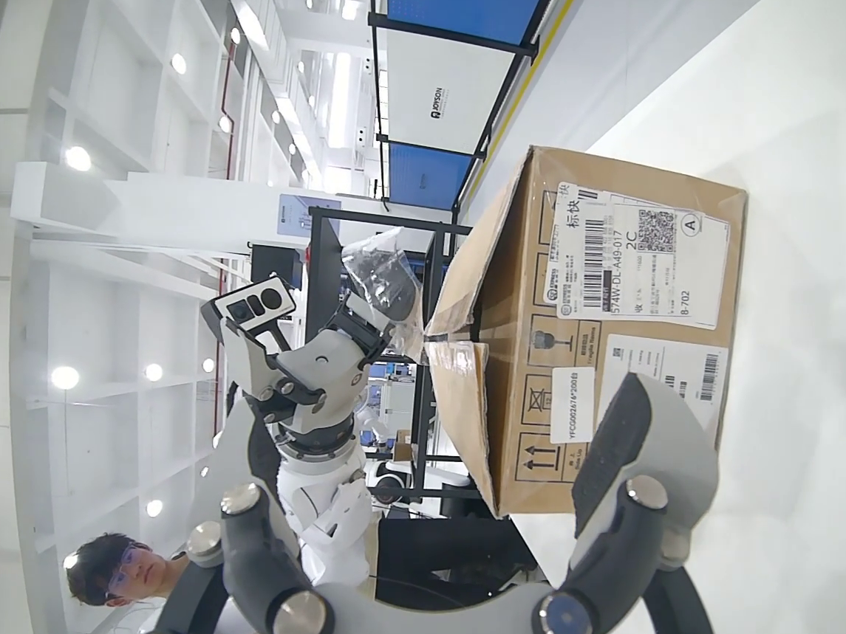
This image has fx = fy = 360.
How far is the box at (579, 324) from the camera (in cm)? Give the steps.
Actual size ≈ 23.4 cm
Edges: (555, 511), (602, 158)
Apparent size = √((602 - 555)² + (511 - 158)²) = 356 px
Depth = focal length × actual size / apparent size = 360 × 23.4 / 356 = 23.7 cm
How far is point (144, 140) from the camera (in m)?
3.939
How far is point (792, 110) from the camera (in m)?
0.203
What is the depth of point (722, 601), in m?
0.234
